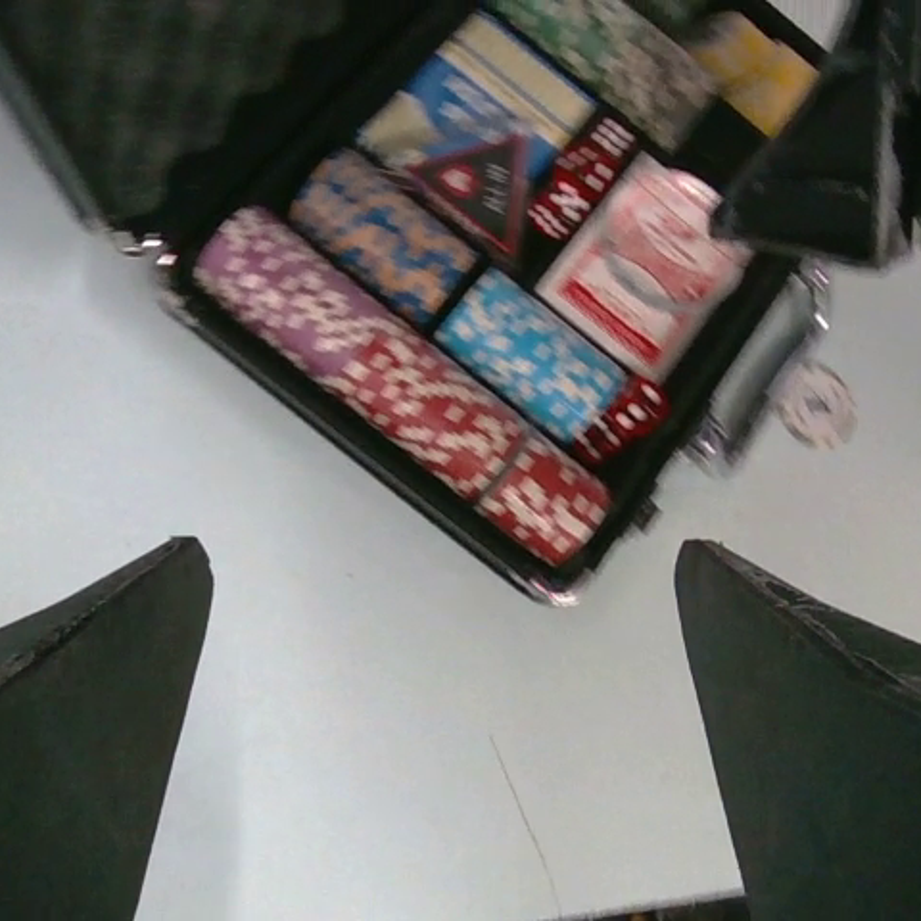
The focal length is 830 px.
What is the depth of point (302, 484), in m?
0.338
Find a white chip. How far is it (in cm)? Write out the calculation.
Pixel: (816, 407)
Edge pixels: (789, 378), (848, 438)
Apparent span = sqrt((848 - 789)^2 + (438 - 378)^2) = 84 px
Physical span ≈ 4.1 cm
Distance = focal length * physical span / apparent span = 830 * 4.1 / 84 = 40.5 cm
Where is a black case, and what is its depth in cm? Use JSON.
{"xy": [185, 100], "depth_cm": 29.2}
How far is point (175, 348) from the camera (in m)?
0.338
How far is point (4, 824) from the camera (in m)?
0.082
